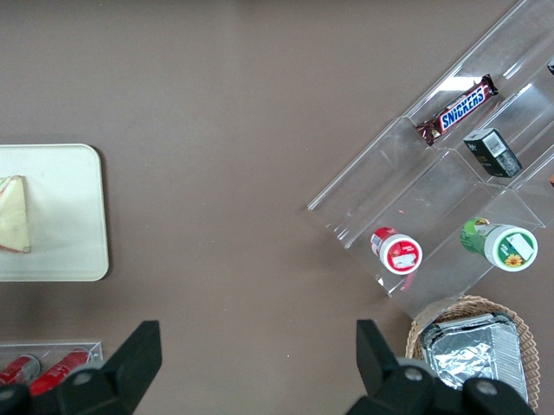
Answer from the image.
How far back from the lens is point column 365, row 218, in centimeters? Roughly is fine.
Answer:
61 cm
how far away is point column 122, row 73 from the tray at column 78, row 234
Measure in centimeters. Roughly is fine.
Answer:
30 cm
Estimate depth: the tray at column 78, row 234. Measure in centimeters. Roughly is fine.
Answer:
64 cm
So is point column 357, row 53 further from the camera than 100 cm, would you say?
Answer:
No
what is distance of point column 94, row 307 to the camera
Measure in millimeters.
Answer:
662 mm
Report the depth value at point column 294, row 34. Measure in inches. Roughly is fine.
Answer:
23 in
